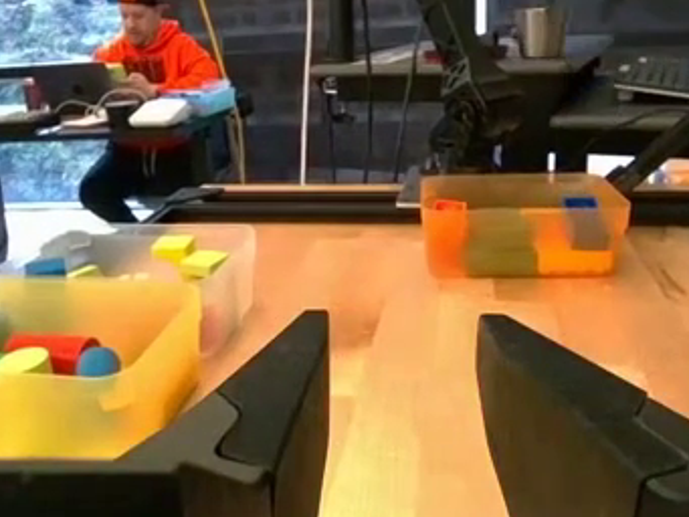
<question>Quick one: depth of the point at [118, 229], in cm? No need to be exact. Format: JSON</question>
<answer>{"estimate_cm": 61}</answer>
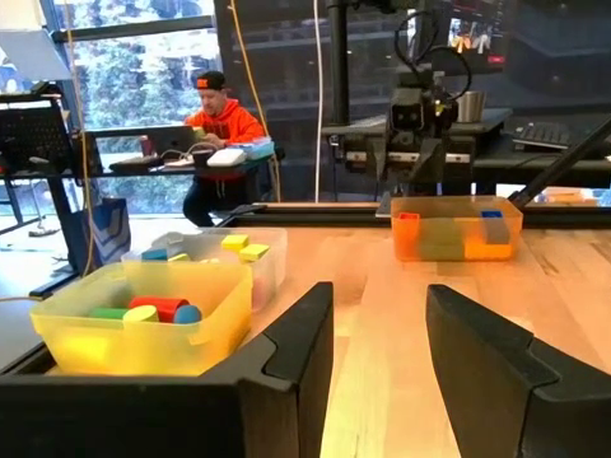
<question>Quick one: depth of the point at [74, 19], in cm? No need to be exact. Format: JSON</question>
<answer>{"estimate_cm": 364}</answer>
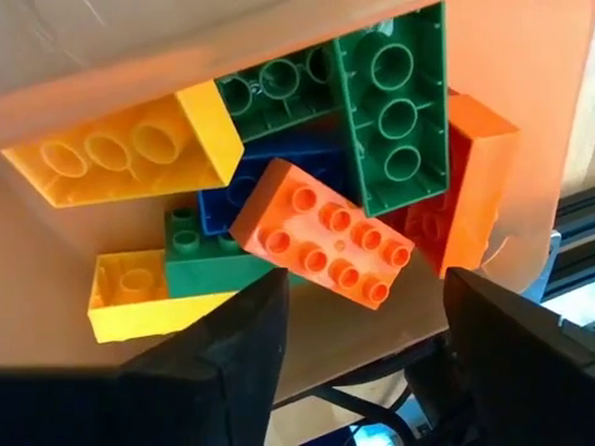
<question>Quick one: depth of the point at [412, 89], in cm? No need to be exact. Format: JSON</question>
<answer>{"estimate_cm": 12}</answer>
